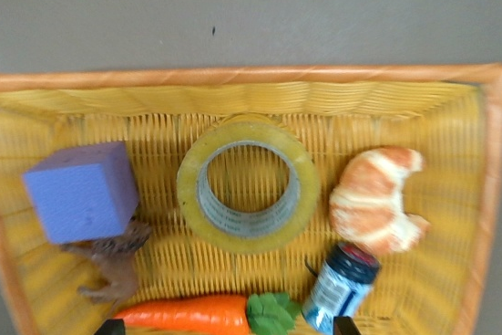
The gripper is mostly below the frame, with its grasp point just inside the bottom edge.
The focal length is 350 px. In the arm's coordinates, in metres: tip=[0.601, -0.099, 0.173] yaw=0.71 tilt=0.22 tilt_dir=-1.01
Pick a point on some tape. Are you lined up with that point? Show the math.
Tape: at (236, 231)
Where the gripper would land: (245, 195)
Error right in the picture ≈ -0.007 m
Error up in the picture ≈ -0.017 m
Picture right, in the arm's axes = (cos(yaw), sin(yaw)) = (cos(0.71), sin(0.71)) = (0.758, 0.652)
Picture up, in the arm's axes = (-sin(yaw), cos(yaw)) = (-0.652, 0.758)
Move = error right × picture right + error up × picture up = -0.007 × (0.758, 0.652) + (-0.017) × (-0.652, 0.758) = (0.006, -0.017) m
Target = tip + move = (0.601, -0.099) + (0.006, -0.017) = (0.607, -0.116) m
Length of the move = √(0.006² + (-0.017)²) = 0.018 m
Lined up (within 0.02 m)? 0.018 < 0.02, so yes
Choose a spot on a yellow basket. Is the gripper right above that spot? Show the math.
Yellow basket: at (446, 112)
Where the gripper would land: (245, 195)
Error right in the picture ≈ 0.161 m
Error up in the picture ≈ 0.078 m
Picture right, in the arm's axes = (cos(yaw), sin(yaw)) = (cos(0.71), sin(0.71)) = (0.758, 0.652)
Picture up, in the arm's axes = (-sin(yaw), cos(yaw)) = (-0.652, 0.758)
Move = error right × picture right + error up × picture up = 0.161 × (0.758, 0.652) + 0.078 × (-0.652, 0.758) = (0.071, 0.164) m
Target = tip + move = (0.601, -0.099) + (0.071, 0.164) = (0.672, 0.065) m
Length of the move = √(0.071² + 0.164²) = 0.179 m
Lined up (within 0.02 m)? 0.179 ≥ 0.02, so no
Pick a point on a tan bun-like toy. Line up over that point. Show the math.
Tan bun-like toy: at (367, 215)
Where the gripper would land: (245, 195)
Error right in the picture ≈ 0.101 m
Error up in the picture ≈ -0.001 m
Picture right, in the arm's axes = (cos(yaw), sin(yaw)) = (cos(0.71), sin(0.71)) = (0.758, 0.652)
Picture up, in the arm's axes = (-sin(yaw), cos(yaw)) = (-0.652, 0.758)
Move = error right × picture right + error up × picture up = 0.101 × (0.758, 0.652) + (-0.001) × (-0.652, 0.758) = (0.077, 0.065) m
Target = tip + move = (0.601, -0.099) + (0.077, 0.065) = (0.678, -0.034) m
Length of the move = √(0.077² + 0.065²) = 0.101 m
Lined up before moving (within 0.02 m)? 0.101 ≥ 0.02, so no
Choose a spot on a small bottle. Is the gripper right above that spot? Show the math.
Small bottle: at (349, 270)
Where the gripper would land: (245, 195)
Error right in the picture ≈ 0.092 m
Error up in the picture ≈ -0.057 m
Picture right, in the arm's axes = (cos(yaw), sin(yaw)) = (cos(0.71), sin(0.71)) = (0.758, 0.652)
Picture up, in the arm's axes = (-sin(yaw), cos(yaw)) = (-0.652, 0.758)
Move = error right × picture right + error up × picture up = 0.092 × (0.758, 0.652) + (-0.057) × (-0.652, 0.758) = (0.107, 0.017) m
Target = tip + move = (0.601, -0.099) + (0.107, 0.017) = (0.708, -0.082) m
Length of the move = √(0.107² + 0.017²) = 0.108 m
Lined up (within 0.02 m)? 0.108 ≥ 0.02, so no
